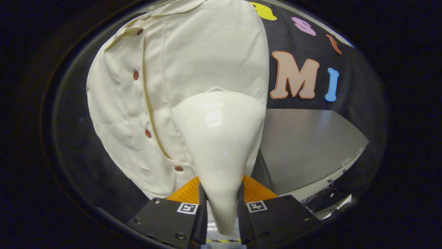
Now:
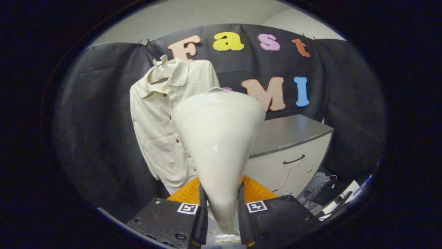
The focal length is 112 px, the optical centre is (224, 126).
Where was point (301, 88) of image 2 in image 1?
[332, 81]
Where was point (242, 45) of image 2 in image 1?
[275, 18]
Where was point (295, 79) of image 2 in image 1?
[329, 69]
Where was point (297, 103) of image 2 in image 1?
[326, 97]
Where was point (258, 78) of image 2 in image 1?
[292, 53]
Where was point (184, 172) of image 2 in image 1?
[171, 186]
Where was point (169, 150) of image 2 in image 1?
[141, 154]
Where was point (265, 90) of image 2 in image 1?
[299, 70]
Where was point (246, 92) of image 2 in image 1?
[276, 67]
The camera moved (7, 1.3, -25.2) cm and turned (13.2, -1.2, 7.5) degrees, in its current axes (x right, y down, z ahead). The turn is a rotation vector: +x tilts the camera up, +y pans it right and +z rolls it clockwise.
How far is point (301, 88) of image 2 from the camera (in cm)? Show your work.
In image 1: (332, 81)
Lens distortion: too large to triangulate
Depth by eye ≈ 73.0 cm
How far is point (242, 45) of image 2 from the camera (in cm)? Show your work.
In image 1: (275, 18)
Lens distortion: too large to triangulate
Depth by eye ≈ 61.4 cm
